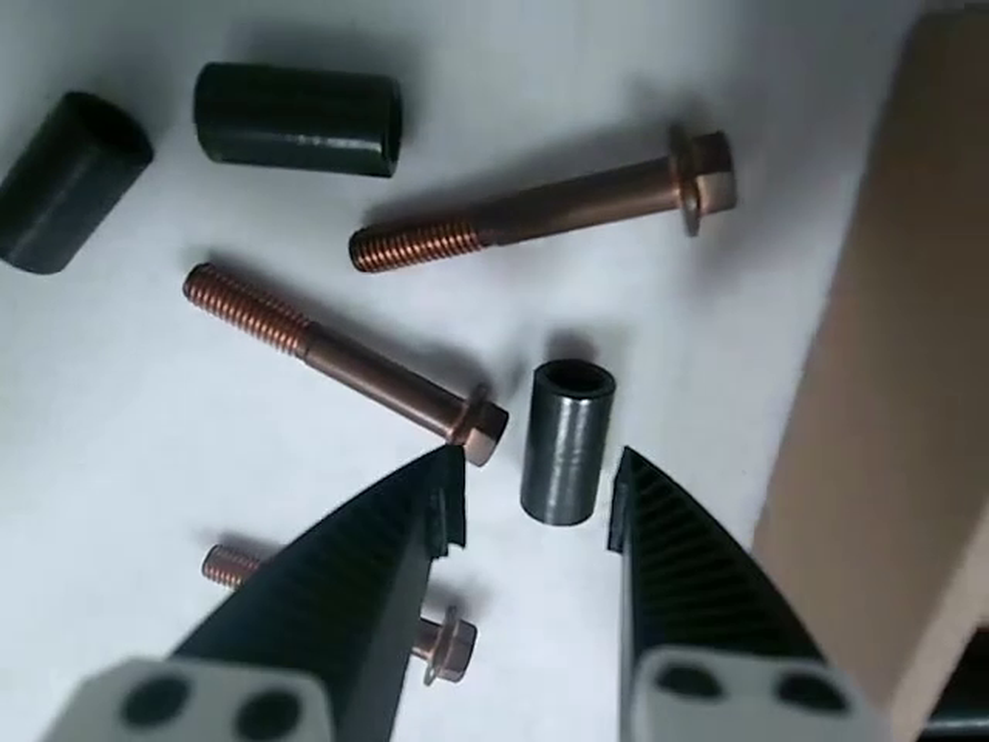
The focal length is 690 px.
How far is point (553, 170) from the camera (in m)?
0.14
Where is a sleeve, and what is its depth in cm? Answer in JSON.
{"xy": [567, 441], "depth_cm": 14.4}
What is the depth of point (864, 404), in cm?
13.2
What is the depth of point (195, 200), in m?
0.14
